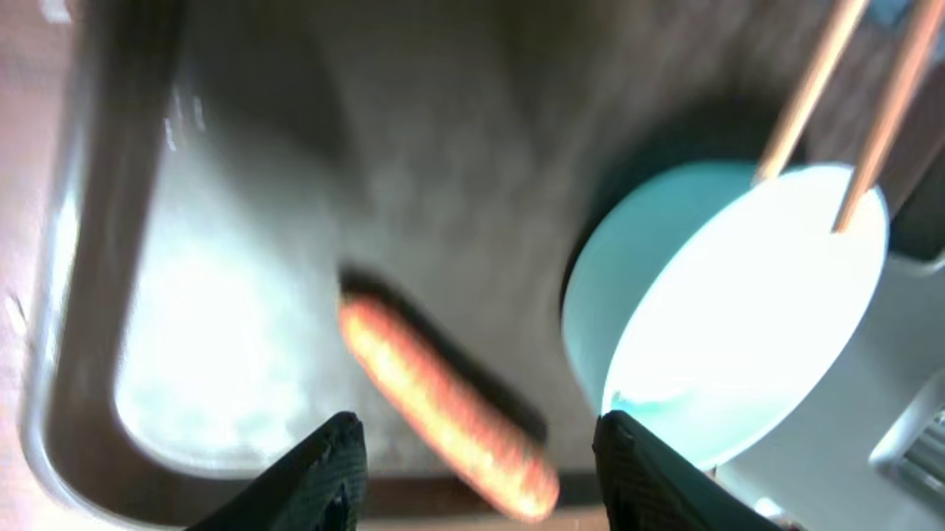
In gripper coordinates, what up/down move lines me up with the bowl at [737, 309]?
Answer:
1.4 in down
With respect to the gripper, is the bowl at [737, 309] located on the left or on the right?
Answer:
Right
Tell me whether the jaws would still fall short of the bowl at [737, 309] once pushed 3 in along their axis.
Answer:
Yes
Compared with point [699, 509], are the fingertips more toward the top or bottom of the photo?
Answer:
Top
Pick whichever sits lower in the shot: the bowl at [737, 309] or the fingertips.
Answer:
The fingertips
